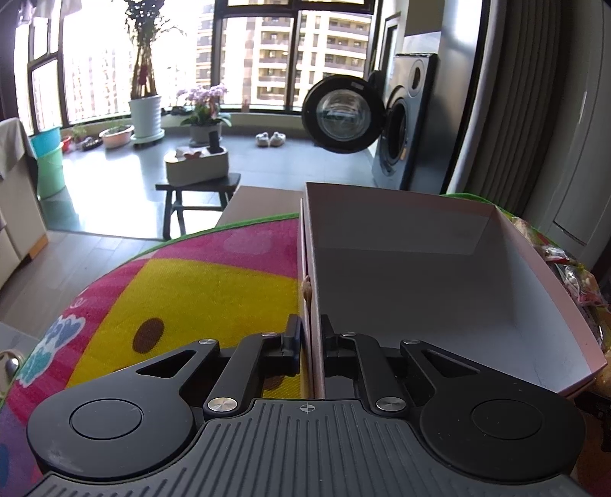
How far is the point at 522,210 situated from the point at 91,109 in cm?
363.5

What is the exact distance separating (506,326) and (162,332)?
0.884 ft

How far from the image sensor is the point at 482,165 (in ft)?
2.342

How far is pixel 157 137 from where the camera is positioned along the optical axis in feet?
6.602

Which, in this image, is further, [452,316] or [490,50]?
[490,50]

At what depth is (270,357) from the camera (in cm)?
9.0

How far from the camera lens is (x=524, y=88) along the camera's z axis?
538mm

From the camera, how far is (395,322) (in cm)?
19.7

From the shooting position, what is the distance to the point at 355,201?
0.233m

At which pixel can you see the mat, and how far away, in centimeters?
(191, 291), 20.6 centimeters

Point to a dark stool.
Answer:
(198,191)

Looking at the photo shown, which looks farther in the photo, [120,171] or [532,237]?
[120,171]

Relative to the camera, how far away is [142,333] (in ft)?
0.560

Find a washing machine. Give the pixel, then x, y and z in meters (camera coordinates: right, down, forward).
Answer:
(396, 130), at (0.493, -0.653, 1.386)

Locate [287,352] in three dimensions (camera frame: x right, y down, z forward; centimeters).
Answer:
(-0.6, 3.5, 9.4)

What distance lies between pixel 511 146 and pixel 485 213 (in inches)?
26.35

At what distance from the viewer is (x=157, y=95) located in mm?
1839

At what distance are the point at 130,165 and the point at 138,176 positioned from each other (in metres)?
0.272

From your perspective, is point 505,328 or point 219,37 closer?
point 505,328

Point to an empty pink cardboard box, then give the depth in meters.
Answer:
(419, 268), 0.244 meters

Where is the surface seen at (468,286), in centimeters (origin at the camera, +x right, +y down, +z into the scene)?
(14.9, 3.2, 22.9)
